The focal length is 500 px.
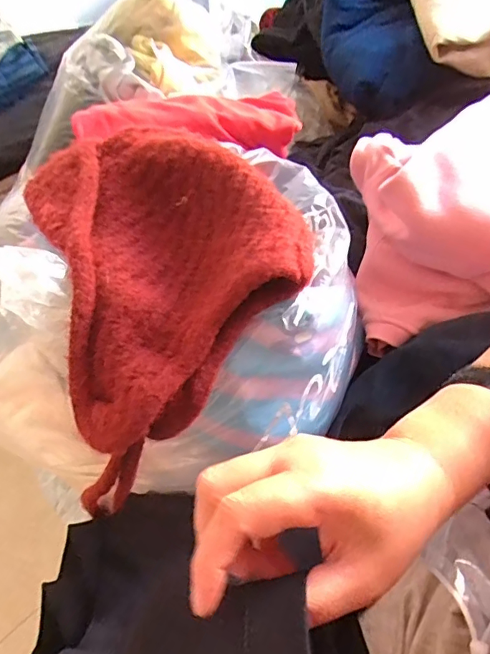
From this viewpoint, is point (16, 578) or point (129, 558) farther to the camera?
point (16, 578)

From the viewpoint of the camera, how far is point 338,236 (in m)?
0.43

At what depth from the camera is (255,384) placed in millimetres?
441

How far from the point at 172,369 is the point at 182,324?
43 millimetres

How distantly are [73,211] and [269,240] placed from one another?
0.550 feet

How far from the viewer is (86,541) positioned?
17.64 inches

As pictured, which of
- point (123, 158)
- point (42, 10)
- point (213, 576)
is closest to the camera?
point (213, 576)

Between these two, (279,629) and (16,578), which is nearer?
(279,629)

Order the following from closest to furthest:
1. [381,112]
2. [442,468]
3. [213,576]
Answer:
[213,576]
[442,468]
[381,112]

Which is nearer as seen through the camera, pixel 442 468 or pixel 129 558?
pixel 442 468

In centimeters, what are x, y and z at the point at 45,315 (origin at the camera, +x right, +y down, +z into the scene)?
(-15.7, -0.9, 39.5)

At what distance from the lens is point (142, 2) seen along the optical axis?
24.25 inches

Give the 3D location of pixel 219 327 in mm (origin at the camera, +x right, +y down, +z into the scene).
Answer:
(-20, 1, 380)

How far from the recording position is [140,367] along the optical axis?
379mm

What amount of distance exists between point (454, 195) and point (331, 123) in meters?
0.37

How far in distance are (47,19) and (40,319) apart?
1573mm

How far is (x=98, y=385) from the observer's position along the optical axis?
1.306 ft

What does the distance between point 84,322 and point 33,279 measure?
0.166 feet

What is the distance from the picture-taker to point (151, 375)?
1.229 feet

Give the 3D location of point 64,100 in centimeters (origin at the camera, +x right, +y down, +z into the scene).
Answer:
(-23.4, -29.3, 64.8)

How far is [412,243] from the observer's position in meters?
0.47

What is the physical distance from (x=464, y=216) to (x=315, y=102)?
41.5cm

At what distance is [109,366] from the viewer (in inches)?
15.40
